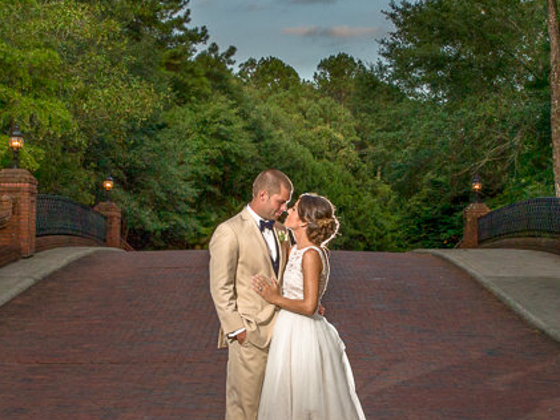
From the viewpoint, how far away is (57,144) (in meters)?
29.3

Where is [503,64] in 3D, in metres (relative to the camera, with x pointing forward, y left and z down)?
(42.47, -9.80, -6.39)

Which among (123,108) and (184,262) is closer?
(184,262)

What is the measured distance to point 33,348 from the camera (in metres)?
13.0

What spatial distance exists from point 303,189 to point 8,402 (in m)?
41.5

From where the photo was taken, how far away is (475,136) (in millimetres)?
38524

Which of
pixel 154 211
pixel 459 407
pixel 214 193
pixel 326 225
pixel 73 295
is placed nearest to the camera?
pixel 326 225

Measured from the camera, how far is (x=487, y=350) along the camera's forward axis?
42.7 feet

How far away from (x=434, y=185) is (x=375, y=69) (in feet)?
28.7

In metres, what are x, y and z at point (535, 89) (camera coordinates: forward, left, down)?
(37.81, -9.97, -4.70)

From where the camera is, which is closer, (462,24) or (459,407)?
(459,407)

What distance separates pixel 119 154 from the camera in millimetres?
34742

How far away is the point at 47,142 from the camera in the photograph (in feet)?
94.6

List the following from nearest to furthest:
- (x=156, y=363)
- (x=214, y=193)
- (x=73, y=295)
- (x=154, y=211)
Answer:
(x=156, y=363) → (x=73, y=295) → (x=154, y=211) → (x=214, y=193)

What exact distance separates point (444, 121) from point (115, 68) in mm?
14074

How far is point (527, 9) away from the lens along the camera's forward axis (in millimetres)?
41761

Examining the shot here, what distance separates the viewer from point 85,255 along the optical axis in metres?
23.1

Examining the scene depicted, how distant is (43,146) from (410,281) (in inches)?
523

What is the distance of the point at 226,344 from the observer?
6.16m

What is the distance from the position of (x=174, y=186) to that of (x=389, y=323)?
2264 cm

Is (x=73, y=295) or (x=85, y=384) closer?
(x=85, y=384)

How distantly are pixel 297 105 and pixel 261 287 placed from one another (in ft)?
203

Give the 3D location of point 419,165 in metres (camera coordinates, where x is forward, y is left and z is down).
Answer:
(40.14, -5.79, -1.85)
